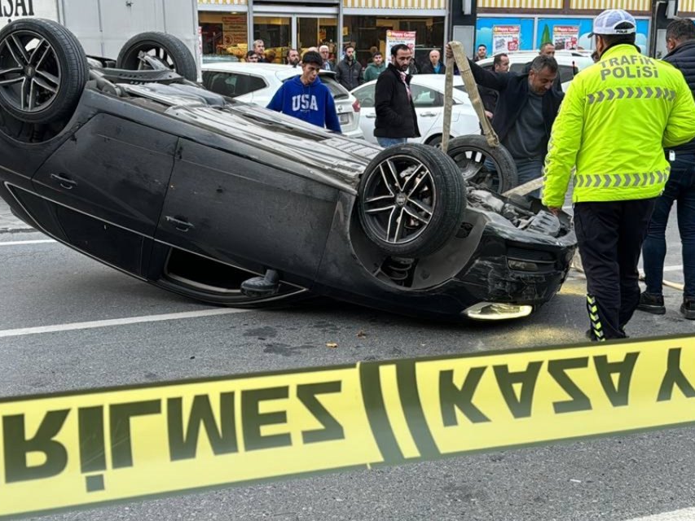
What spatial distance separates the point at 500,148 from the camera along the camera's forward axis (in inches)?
240

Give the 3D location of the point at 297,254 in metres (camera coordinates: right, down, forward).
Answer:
(-0.28, -0.03, 5.04)

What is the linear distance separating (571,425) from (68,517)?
1808 mm

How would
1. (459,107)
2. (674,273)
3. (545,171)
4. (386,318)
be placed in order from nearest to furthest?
(545,171) < (386,318) < (674,273) < (459,107)

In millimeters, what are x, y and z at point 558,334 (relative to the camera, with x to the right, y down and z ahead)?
(1259, 441, 5380)

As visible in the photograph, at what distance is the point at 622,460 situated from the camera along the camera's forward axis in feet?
12.2

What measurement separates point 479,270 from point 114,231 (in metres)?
2.23

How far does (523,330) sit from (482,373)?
2.88m

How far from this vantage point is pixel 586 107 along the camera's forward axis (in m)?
4.28

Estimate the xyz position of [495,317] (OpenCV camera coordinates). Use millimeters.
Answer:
(835, 324, 5064)

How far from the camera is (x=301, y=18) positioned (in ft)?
69.6

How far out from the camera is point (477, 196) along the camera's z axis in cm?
526

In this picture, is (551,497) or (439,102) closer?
(551,497)

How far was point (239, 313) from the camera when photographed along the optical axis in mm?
5635

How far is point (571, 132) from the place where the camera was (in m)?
4.29

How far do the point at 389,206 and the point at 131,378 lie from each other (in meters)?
1.63

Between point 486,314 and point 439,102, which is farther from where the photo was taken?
point 439,102

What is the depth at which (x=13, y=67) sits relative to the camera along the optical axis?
5312 mm

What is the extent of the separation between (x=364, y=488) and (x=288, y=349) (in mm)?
1602

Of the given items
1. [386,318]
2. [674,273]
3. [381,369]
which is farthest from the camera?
[674,273]

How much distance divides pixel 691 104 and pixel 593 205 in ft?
2.35

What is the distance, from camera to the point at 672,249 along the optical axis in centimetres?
792
